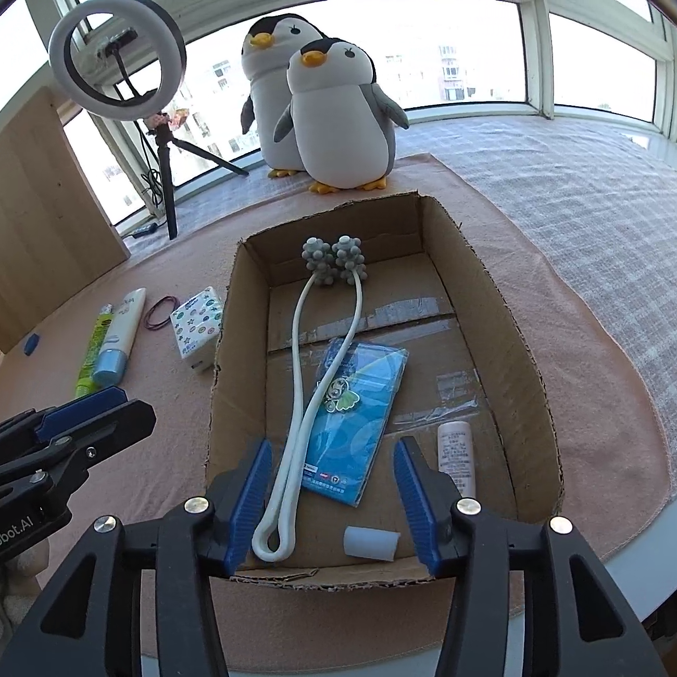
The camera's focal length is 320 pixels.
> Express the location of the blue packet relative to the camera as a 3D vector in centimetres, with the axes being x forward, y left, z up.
[20.3, -1.3, -3.7]
